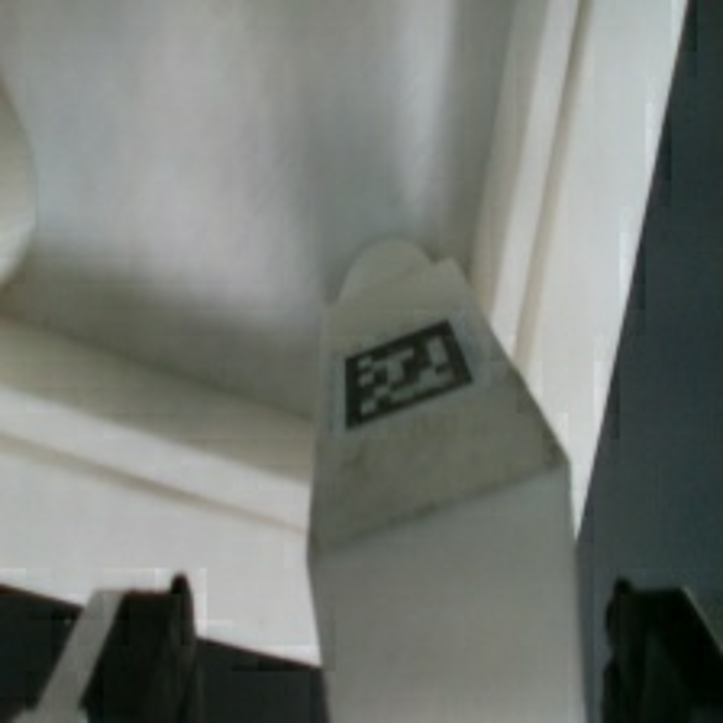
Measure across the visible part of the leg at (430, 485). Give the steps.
Actual size ≈ 3.0 cm
Opposite edges: (315, 493), (566, 477)
Apparent size = √((566 − 315)² + (493 − 477)²) = 252 px
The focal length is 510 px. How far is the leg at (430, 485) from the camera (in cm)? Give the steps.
Distance = focal length × actual size ÷ apparent size = 510 × 3.0 ÷ 252 = 6.1 cm
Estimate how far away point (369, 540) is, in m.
0.057
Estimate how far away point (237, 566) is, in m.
0.124
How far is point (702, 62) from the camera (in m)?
0.140
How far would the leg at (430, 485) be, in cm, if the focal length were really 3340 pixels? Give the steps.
Distance = focal length × actual size ÷ apparent size = 3340 × 3.0 ÷ 252 = 39.8 cm
